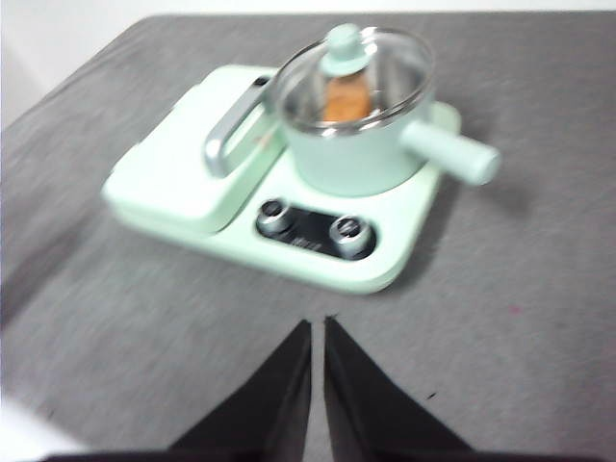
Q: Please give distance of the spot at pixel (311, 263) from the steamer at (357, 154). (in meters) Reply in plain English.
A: The distance from the spot at pixel (311, 263) to the steamer at (357, 154) is 0.109 meters.
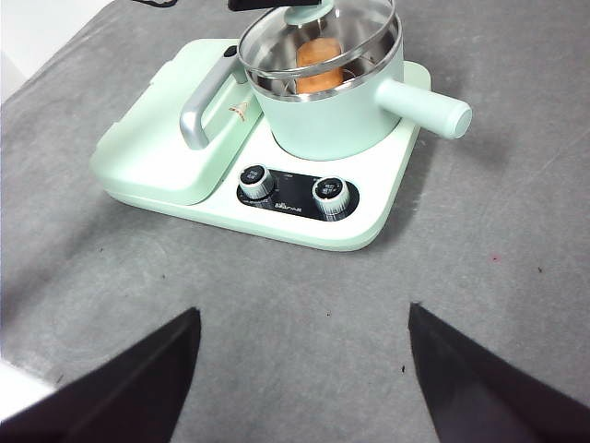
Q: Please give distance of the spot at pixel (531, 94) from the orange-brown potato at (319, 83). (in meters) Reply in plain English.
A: The distance from the spot at pixel (531, 94) to the orange-brown potato at (319, 83) is 0.277 meters.
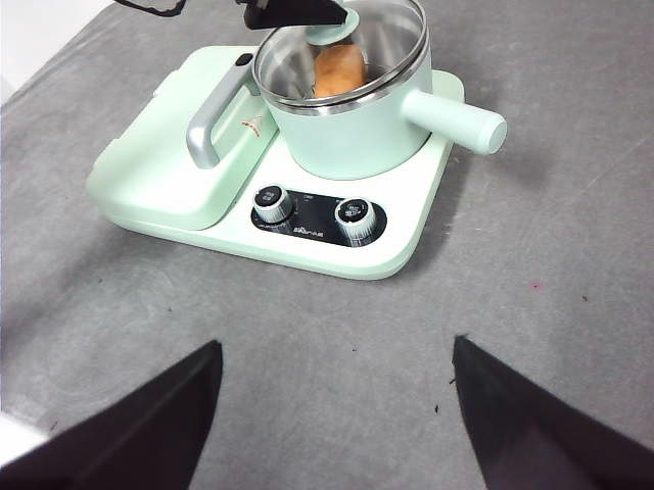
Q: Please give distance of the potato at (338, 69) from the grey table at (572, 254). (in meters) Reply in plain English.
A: The distance from the potato at (338, 69) to the grey table at (572, 254) is 0.256 meters.
